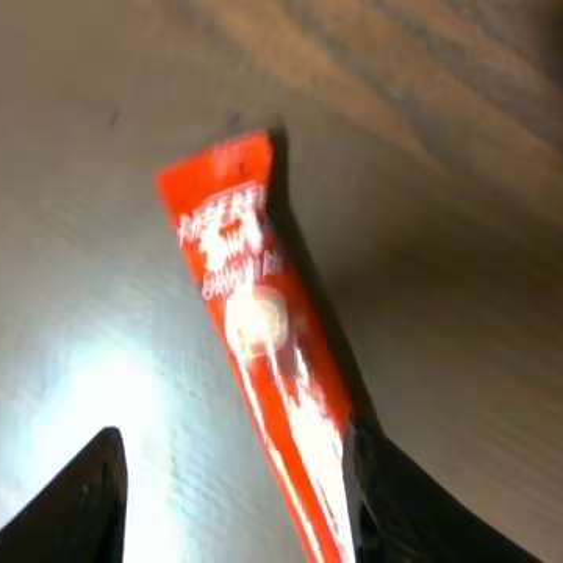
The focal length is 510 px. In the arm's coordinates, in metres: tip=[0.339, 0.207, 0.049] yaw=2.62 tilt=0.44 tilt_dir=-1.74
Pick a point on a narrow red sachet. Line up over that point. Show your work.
Narrow red sachet: at (258, 344)
Where the gripper would land: (249, 402)
Error right in the image ≈ 0.002 m
Error up in the image ≈ 0.016 m
Image right, in the arm's axes = (cos(yaw), sin(yaw)) = (cos(2.62), sin(2.62)) = (-0.867, 0.498)
Image up, in the arm's axes = (-sin(yaw), cos(yaw)) = (-0.498, -0.867)
Move = error right × image right + error up × image up = 0.002 × (-0.867, 0.498) + 0.016 × (-0.498, -0.867) = (-0.010, -0.013) m
Goal = tip + move = (0.339, 0.207) + (-0.010, -0.013) = (0.329, 0.194) m
Length of the move = √((-0.010)² + (-0.013)²) = 0.016 m
Lined up already (within 0.02 m)? 0.016 < 0.02, so yes
